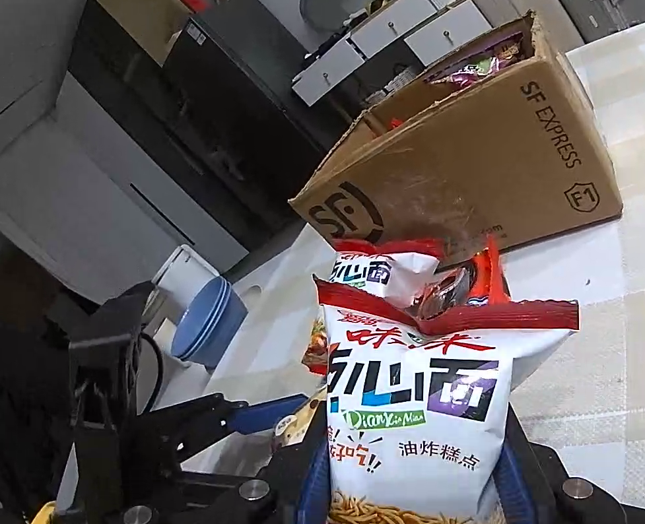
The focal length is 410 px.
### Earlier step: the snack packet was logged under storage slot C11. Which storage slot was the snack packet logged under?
Slot C11

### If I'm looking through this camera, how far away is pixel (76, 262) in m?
Roughly 3.44 m.

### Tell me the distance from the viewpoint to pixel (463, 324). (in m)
Roughly 0.11 m.

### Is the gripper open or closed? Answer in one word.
Open

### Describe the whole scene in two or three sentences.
A gripper with black and blue fingers is at a white and red snack packet on a table with a pale checked cloth. Behind it are more snack packets and an open brown cardboard box with SF Express printed on it. Blue and white containers sit to the left, with dark and white furniture in the background.

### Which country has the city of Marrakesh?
Marrakesh is in Morocco.

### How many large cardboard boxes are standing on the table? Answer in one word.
One

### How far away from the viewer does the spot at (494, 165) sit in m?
Roughly 0.22 m.

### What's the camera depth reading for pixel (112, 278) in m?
Roughly 3.62 m.

